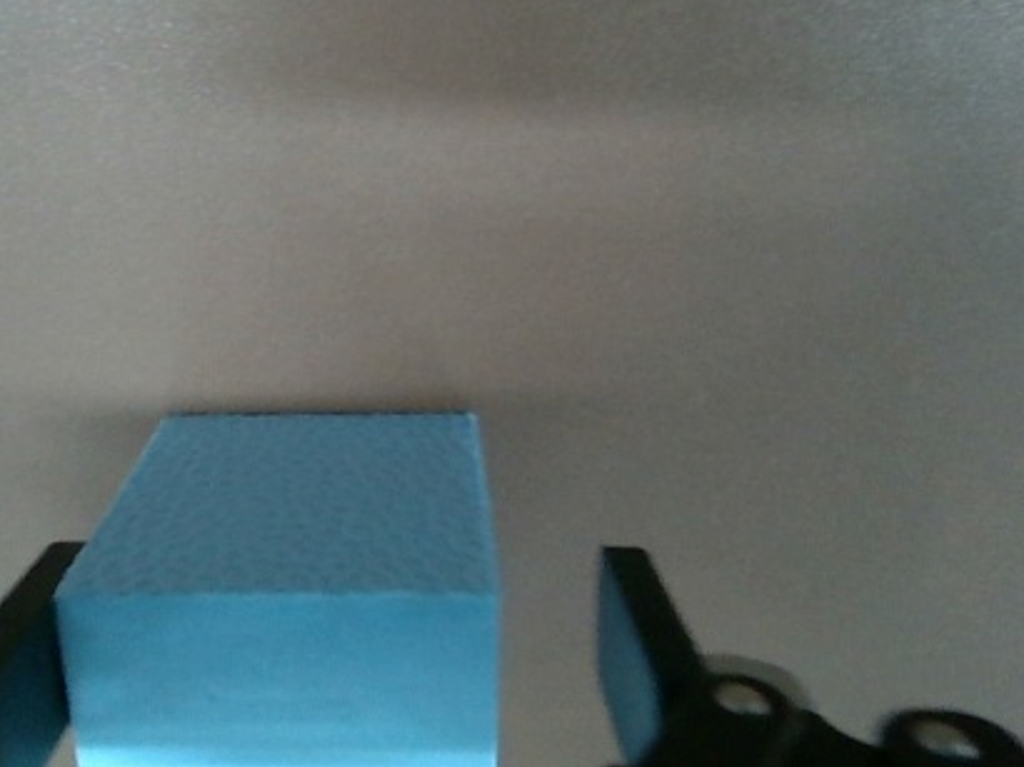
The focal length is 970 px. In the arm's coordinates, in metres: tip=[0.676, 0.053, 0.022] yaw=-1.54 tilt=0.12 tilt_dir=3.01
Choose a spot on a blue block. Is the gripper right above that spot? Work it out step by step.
Blue block: at (280, 598)
Going straight down, the gripper lands at: (346, 611)
Error right in the image ≈ -0.005 m
Error up in the image ≈ 0.022 m
Image right, in the arm's axes = (cos(yaw), sin(yaw)) = (cos(-1.54), sin(-1.54)) = (0.031, -1.000)
Image up, in the arm's axes = (-sin(yaw), cos(yaw)) = (1.000, 0.031)
Move = error right × image right + error up × image up = -0.005 × (0.031, -1.000) + 0.022 × (1.000, 0.031) = (0.022, 0.006) m
New position = tip + move = (0.676, 0.053) + (0.022, 0.006) = (0.698, 0.059) m
Distance to move = √(0.022² + 0.006²) = 0.023 m
Lined up (within 0.02 m)? 0.023 ≥ 0.02, so no
